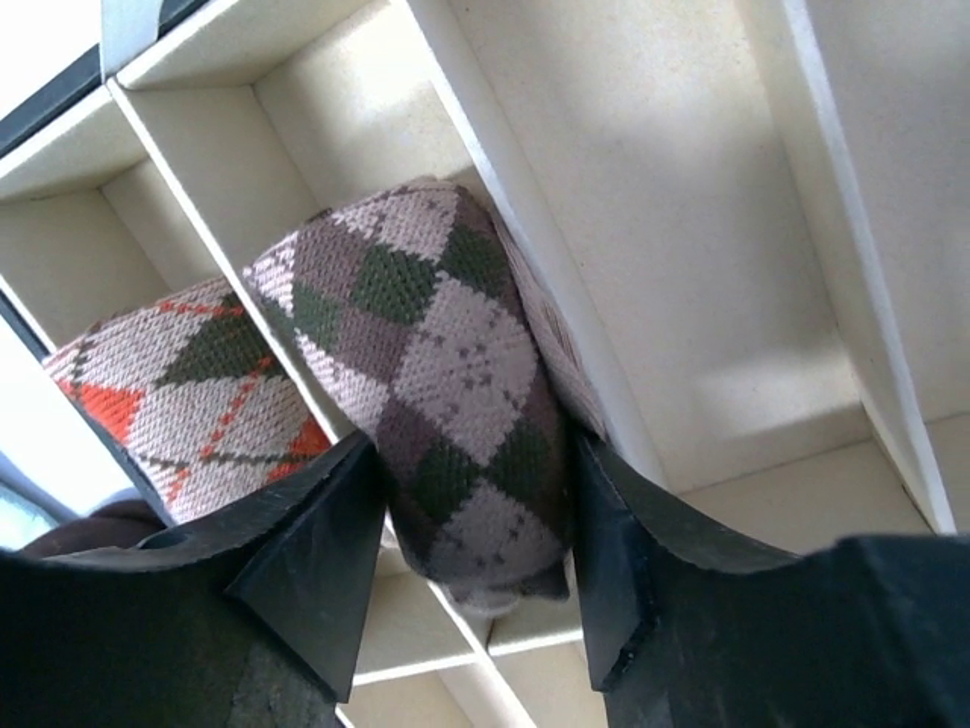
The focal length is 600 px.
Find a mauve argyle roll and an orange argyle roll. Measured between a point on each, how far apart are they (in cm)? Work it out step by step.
Mauve argyle roll: at (440, 379), depth ≈ 11.7 cm
Orange argyle roll: at (182, 379), depth ≈ 13.0 cm
Gap across the image ≈ 5.8 cm
Depth gap = 13.0 - 11.7 = 1.3 cm
Straight-line distance = √(gap across the image² + depth gap²) = √(5.8² + 1.3²) = 5.9 cm
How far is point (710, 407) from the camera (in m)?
0.17
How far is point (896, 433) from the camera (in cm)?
13.0
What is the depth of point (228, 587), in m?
0.06
